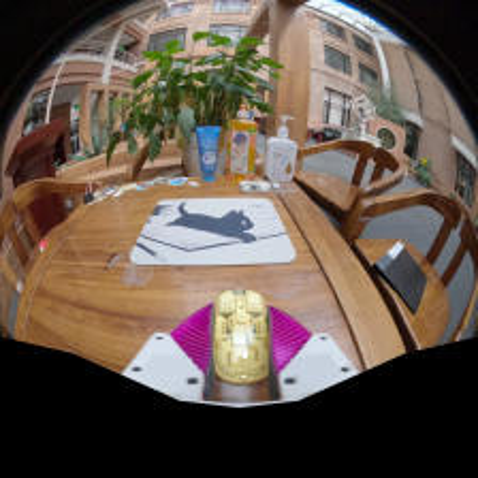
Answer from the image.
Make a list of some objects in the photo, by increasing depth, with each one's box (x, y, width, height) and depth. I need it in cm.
1. white cat mouse pad: [130, 198, 167, 67], 31.7 cm
2. orange soap bottle: [226, 105, 32, 76], 42.7 cm
3. blue tube: [196, 126, 24, 55], 43.7 cm
4. white pump bottle: [265, 115, 32, 66], 47.9 cm
5. wooden chair: [294, 141, 111, 81], 89.2 cm

